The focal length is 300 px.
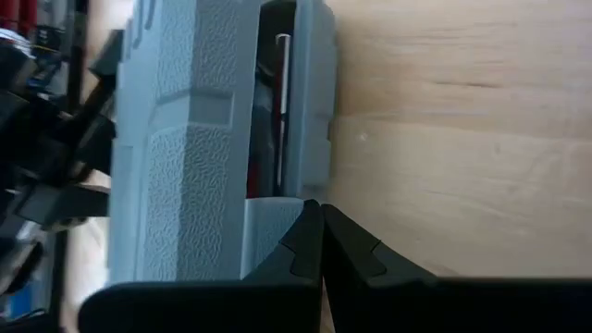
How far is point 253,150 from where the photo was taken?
110mm

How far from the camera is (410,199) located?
0.302ft

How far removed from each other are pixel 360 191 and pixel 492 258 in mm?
42

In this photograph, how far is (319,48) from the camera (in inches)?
4.32

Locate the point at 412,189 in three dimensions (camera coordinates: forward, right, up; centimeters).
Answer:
(9.2, 3.6, -0.7)

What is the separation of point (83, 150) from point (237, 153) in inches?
5.70

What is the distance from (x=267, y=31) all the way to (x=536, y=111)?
0.279 feet

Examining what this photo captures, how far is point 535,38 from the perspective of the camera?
73mm

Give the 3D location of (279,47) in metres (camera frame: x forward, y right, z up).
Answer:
(0.109, -0.005, 0.043)

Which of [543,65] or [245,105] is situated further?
[245,105]

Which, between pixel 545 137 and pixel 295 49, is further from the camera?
pixel 295 49

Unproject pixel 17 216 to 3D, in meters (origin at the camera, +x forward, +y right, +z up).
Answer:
(0.180, -0.167, -0.030)

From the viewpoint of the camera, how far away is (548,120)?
7.1 cm

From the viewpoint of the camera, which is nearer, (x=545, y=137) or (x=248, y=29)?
(x=545, y=137)

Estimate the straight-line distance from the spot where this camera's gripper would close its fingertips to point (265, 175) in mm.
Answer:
26

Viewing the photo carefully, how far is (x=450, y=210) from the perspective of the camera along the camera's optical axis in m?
0.085

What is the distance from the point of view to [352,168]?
0.348ft

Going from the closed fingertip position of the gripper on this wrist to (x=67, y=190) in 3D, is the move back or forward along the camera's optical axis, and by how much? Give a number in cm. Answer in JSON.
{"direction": "forward", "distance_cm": 7.3}

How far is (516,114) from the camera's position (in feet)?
0.246

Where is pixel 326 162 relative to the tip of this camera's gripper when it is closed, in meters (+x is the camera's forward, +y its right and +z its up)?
(0.004, 0.001, 0.020)

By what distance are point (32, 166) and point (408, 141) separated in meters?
0.208

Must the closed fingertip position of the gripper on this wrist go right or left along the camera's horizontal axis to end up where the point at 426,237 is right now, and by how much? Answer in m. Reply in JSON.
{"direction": "right", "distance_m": 0.028}

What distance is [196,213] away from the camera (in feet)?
0.335

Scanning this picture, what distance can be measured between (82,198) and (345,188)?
0.561ft

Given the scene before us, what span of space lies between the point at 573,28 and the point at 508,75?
0.048 feet
